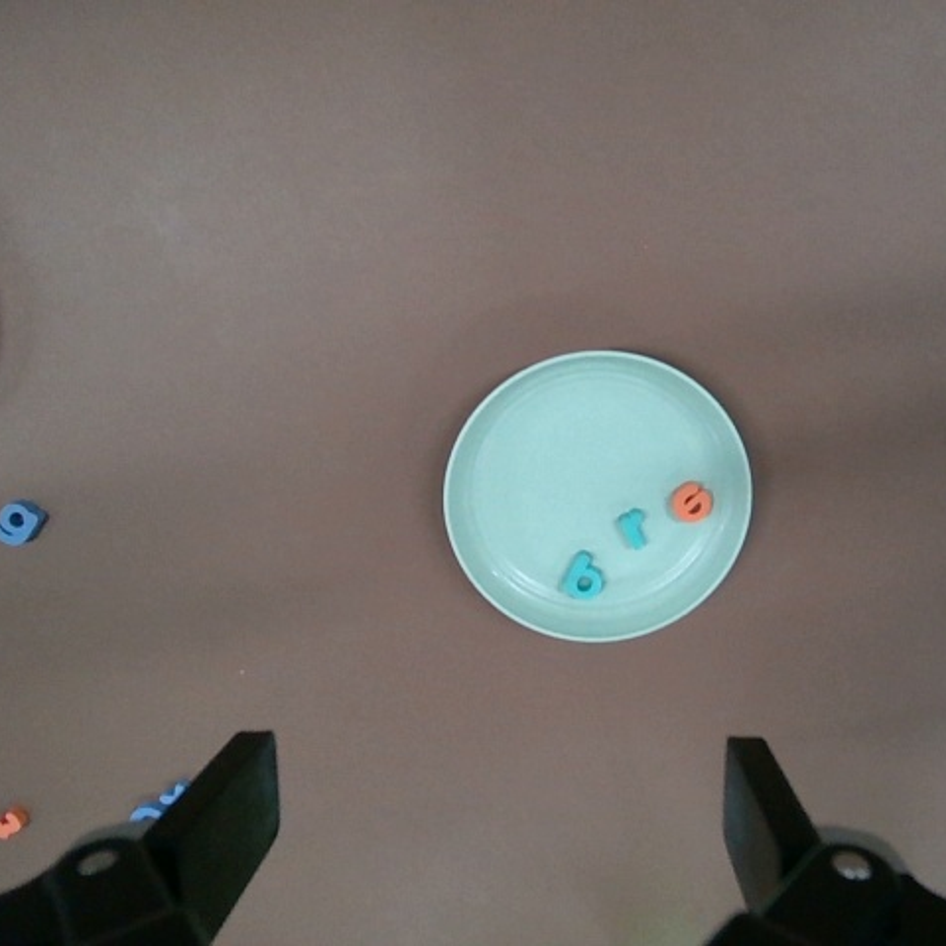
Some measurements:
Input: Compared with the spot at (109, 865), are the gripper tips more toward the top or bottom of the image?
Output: top
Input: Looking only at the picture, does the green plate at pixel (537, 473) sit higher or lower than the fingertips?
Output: higher
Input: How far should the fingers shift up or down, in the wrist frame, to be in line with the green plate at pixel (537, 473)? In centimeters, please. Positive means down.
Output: -2.1
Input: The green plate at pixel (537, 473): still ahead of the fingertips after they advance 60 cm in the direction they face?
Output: no
